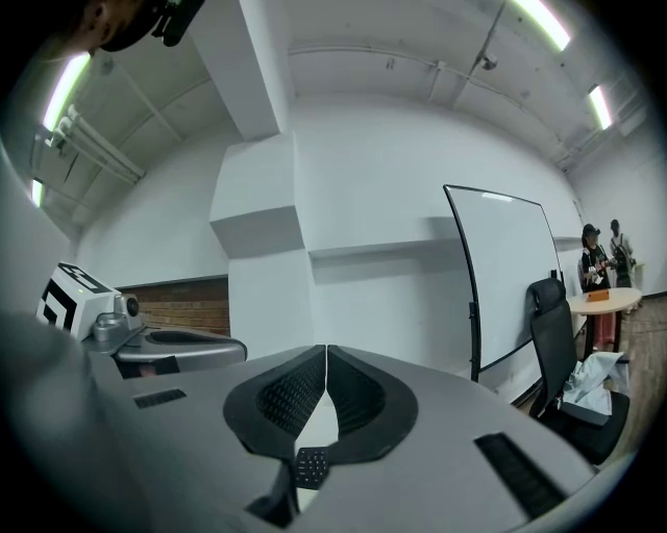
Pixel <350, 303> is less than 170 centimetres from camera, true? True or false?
True.
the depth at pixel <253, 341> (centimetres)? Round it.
Roughly 64 centimetres.
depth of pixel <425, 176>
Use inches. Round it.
Close to 32 inches.
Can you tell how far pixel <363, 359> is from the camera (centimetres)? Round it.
9 centimetres from the camera.
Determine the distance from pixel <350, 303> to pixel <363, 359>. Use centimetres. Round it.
Around 77 centimetres.
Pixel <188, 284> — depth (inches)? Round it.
Close to 35 inches.
